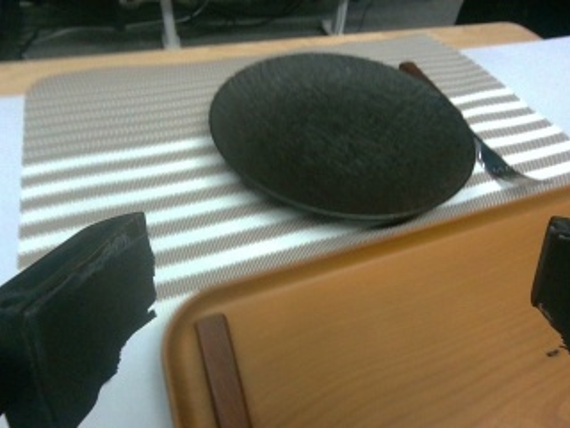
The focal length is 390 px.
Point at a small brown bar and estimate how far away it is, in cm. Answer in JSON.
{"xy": [223, 370], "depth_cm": 18.3}
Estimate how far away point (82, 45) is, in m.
1.60
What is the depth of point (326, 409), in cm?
18.4
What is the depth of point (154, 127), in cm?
31.2
